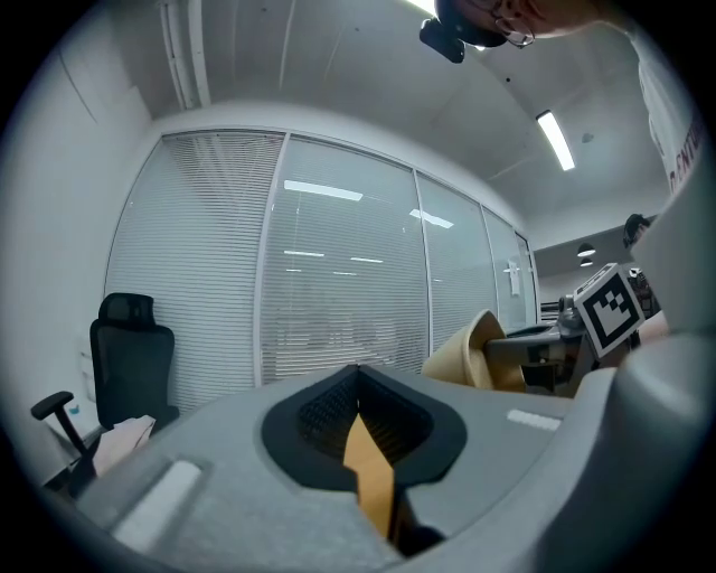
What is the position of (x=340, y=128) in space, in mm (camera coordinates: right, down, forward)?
(-156, -1380, 1167)

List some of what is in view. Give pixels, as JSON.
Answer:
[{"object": "container", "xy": [476, 353]}]

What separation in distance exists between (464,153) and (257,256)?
123.15 inches

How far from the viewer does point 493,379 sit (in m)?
0.183

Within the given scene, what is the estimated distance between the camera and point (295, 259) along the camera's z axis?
896 mm

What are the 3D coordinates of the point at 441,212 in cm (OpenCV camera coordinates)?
(78.1, -68.4, 142.7)

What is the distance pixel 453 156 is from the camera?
1824mm

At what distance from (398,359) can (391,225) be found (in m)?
0.937

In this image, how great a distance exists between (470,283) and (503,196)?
8.339ft

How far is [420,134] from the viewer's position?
5.271 feet

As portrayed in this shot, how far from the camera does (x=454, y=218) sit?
1.499 meters

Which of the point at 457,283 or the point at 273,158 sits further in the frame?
the point at 457,283

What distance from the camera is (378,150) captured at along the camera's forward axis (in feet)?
4.086

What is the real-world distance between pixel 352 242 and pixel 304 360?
750 millimetres

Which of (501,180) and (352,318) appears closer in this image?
(352,318)

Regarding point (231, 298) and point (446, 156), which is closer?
point (231, 298)

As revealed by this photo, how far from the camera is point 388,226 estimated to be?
1.163m

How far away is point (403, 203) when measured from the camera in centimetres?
125.7
